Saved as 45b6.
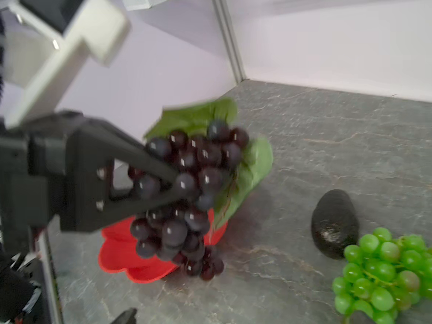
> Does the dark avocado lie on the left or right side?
right
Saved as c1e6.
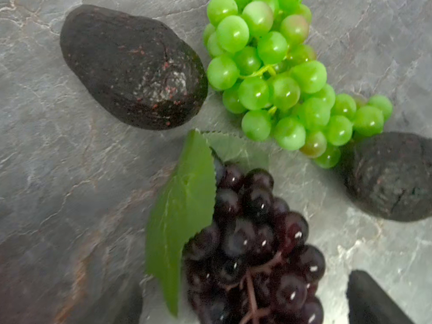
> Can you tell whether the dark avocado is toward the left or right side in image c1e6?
left
